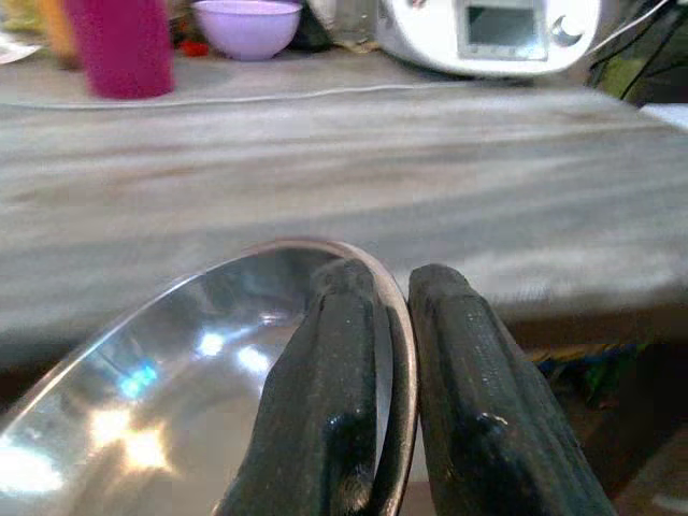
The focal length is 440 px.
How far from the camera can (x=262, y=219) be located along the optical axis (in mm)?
260

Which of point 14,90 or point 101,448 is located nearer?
point 101,448

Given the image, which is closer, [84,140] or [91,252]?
[91,252]

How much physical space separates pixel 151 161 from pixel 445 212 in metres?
0.213

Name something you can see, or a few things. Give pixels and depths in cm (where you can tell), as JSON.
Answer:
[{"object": "white appliance", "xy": [500, 32], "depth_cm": 54.9}, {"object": "lilac bowl", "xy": [245, 26]}]

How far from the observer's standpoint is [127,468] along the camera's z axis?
0.159 meters

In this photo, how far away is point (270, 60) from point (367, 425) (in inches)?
23.86

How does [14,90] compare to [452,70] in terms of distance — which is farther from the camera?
[452,70]

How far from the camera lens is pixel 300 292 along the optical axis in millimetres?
170

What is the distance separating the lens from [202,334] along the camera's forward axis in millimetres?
183

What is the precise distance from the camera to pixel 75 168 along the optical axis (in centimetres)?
30.2

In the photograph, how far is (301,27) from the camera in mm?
620

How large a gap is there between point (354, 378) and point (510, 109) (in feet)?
1.594

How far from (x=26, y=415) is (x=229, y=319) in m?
0.079

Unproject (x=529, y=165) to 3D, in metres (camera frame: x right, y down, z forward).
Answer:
(0.150, -0.070, 0.360)

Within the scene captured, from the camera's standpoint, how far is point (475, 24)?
54.9 centimetres

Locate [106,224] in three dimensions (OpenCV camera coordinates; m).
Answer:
(-0.137, -0.015, 0.247)

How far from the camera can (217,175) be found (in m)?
0.304
